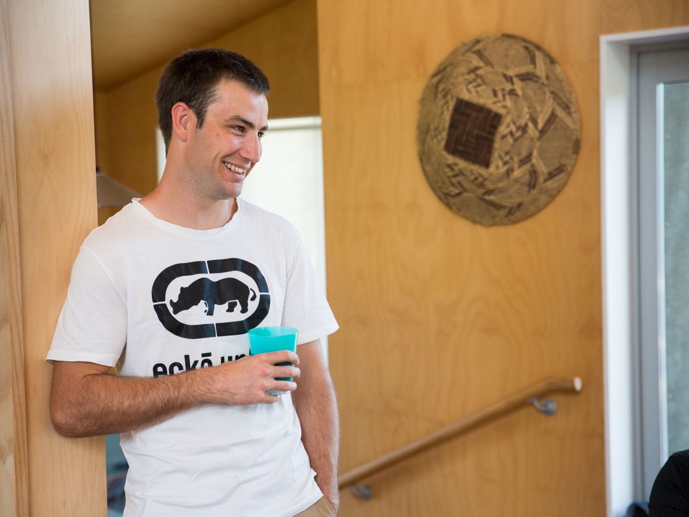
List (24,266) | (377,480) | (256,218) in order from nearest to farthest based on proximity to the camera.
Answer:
(24,266)
(256,218)
(377,480)

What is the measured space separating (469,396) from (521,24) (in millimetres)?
1484

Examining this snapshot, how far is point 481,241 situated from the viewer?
2.68 metres

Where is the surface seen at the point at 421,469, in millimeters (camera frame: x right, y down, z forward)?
(333, 914, 2885)

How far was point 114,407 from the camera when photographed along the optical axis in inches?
50.7

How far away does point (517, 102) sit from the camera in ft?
8.27

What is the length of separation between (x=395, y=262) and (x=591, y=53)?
43.9 inches

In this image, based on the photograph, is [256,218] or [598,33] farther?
[598,33]

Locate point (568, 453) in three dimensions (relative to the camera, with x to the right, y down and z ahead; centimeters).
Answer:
(86, 75, 257)

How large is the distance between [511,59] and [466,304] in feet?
3.20

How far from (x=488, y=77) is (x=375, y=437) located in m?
1.61

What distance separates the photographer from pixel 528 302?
8.58 ft

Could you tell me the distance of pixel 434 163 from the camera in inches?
107

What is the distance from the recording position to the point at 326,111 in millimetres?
2996

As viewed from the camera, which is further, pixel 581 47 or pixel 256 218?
pixel 581 47

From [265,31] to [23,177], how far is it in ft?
12.0

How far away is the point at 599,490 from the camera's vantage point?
253 centimetres

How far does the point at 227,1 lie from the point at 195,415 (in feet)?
11.1

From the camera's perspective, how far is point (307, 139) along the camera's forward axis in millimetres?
4665

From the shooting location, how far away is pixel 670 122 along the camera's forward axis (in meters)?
2.56

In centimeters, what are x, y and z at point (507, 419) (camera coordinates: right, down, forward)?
(66, 65, 268)

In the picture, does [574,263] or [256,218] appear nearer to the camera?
[256,218]

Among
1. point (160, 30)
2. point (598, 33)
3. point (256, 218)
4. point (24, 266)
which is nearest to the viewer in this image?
point (24, 266)
